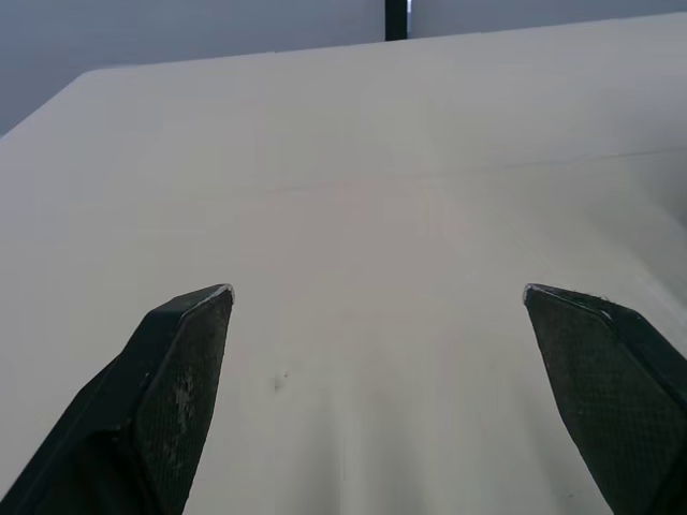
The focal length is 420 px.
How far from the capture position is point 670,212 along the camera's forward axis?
0.244m

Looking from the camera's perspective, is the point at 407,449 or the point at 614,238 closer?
the point at 407,449

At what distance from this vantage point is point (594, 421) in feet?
0.243

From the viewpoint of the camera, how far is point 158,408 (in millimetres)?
62

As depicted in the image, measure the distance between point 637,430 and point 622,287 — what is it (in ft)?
0.546

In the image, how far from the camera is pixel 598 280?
0.207 m

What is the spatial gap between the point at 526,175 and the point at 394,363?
18.7cm

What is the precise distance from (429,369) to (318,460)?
0.056 m

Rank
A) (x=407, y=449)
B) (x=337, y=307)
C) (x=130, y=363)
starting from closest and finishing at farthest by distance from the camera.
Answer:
(x=130, y=363)
(x=407, y=449)
(x=337, y=307)

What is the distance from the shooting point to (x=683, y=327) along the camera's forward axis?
0.590ft

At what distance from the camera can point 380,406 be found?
165mm

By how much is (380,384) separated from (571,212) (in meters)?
0.168

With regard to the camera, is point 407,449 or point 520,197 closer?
point 407,449

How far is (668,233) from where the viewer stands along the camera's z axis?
231 millimetres

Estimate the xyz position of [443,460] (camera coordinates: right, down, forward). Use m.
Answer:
(0.036, 0.070, 0.146)

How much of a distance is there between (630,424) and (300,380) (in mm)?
131

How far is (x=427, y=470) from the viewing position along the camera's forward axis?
145 millimetres

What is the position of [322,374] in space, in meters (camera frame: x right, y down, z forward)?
(-0.008, 0.049, 0.178)

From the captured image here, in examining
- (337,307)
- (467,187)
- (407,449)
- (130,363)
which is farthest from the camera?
(467,187)

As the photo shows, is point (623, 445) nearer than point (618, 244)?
Yes

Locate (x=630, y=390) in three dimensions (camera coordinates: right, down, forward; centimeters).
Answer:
(4.5, 2.0, 6.5)

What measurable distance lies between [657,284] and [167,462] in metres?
0.228

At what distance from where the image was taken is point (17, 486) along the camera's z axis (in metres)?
0.052
